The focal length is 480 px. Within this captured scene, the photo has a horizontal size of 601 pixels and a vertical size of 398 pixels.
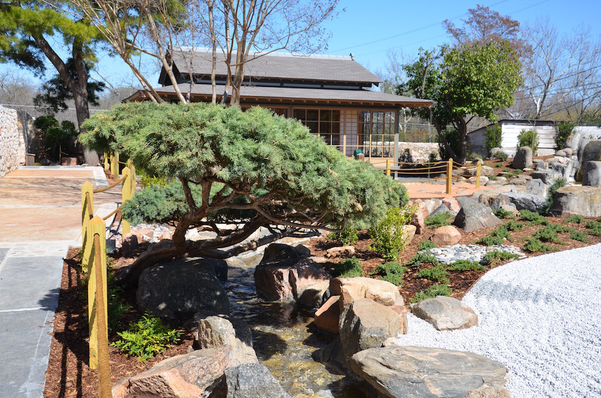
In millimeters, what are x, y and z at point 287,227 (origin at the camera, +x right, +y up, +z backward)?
(-215, -464, -7797)

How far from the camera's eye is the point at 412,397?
181 inches

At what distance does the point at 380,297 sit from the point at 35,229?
653 centimetres

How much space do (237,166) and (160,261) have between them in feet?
12.1

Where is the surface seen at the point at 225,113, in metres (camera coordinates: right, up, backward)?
(-0.64, 0.73, -4.08)

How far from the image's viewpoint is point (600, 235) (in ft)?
30.0

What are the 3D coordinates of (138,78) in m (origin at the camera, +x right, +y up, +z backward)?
(-3.53, 2.63, -10.45)

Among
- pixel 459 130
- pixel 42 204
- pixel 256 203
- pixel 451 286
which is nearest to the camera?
pixel 256 203

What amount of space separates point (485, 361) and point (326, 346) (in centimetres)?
220

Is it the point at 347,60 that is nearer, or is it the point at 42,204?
the point at 42,204

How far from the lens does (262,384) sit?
4004 millimetres

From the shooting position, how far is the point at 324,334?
687 centimetres

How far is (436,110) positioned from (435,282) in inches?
701

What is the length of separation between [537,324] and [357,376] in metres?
2.34

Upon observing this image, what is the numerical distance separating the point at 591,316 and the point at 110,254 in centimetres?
716

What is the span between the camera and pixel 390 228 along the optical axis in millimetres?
9109

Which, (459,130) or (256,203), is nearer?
(256,203)

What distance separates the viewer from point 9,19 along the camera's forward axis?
752 inches

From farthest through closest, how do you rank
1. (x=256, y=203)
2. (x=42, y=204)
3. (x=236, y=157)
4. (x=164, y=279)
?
(x=42, y=204) → (x=164, y=279) → (x=256, y=203) → (x=236, y=157)

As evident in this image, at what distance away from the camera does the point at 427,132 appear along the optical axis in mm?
37125

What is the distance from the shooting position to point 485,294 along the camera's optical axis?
276 inches

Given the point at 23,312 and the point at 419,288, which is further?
the point at 419,288

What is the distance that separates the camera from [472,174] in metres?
20.6
